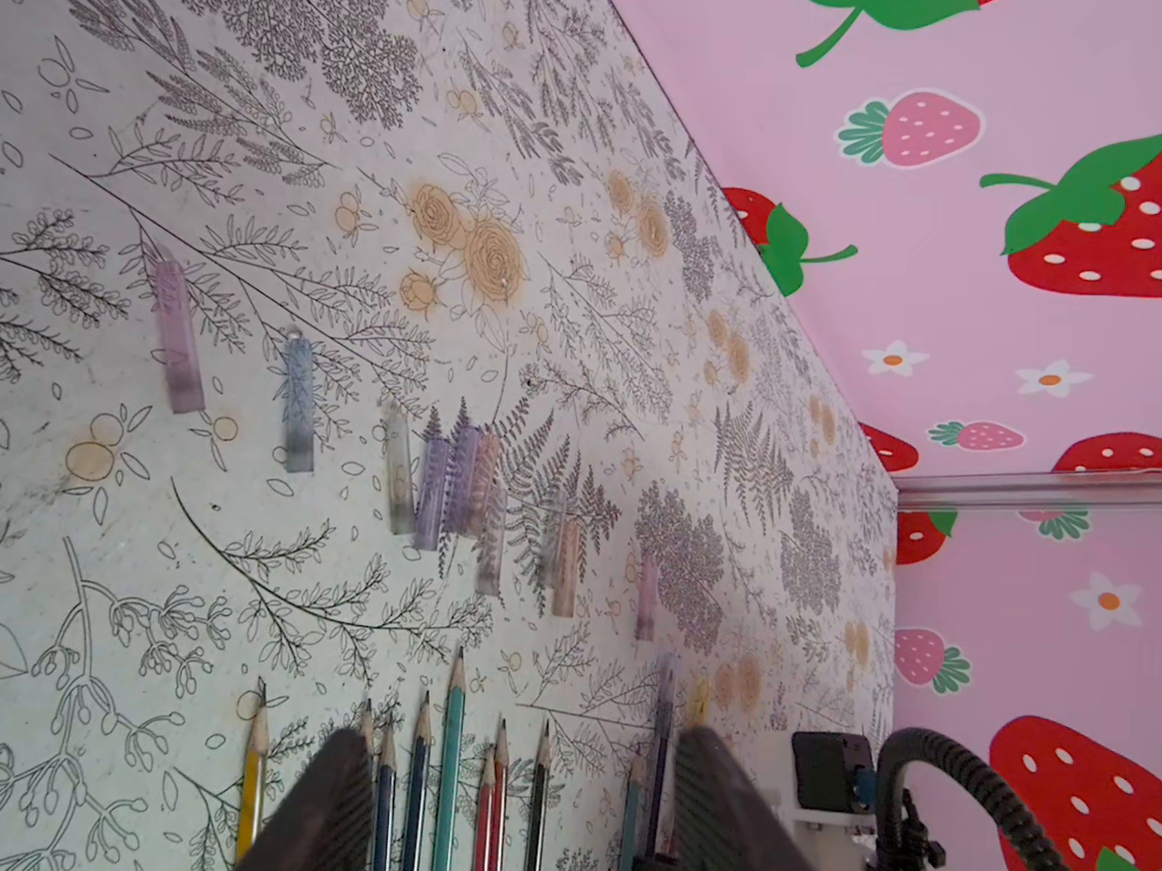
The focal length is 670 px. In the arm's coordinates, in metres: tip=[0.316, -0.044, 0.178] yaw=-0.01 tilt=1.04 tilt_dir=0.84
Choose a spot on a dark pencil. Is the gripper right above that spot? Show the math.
Dark pencil: pixel (545, 754)
Where the gripper would land: (121, 644)
Error right in the image: about 0.197 m
Error up in the image: about -0.068 m
Image right, in the arm's axes = (cos(yaw), sin(yaw)) = (cos(-0.01), sin(-0.01)) = (1.000, -0.010)
Image up, in the arm's axes = (-sin(yaw), cos(yaw)) = (0.010, 1.000)
Move = error right * image right + error up * image up = 0.197 * (1.000, -0.010) + (-0.068) * (0.010, 1.000) = (0.196, -0.070) m
Target = tip + move = (0.316, -0.044) + (0.196, -0.070) = (0.512, -0.114) m
Length of the move = sqrt(0.196^2 + (-0.070)^2) = 0.208 m
Lined up (within 0.02 m)? 0.208 >= 0.02, so no
